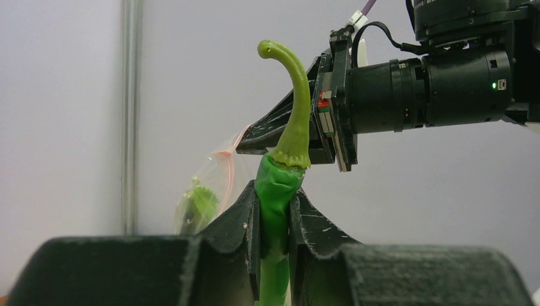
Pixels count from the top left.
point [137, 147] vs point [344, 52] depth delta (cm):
53.3
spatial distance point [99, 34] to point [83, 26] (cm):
3.9
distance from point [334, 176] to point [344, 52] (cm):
42.5
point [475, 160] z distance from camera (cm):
54.6
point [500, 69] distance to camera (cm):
18.3
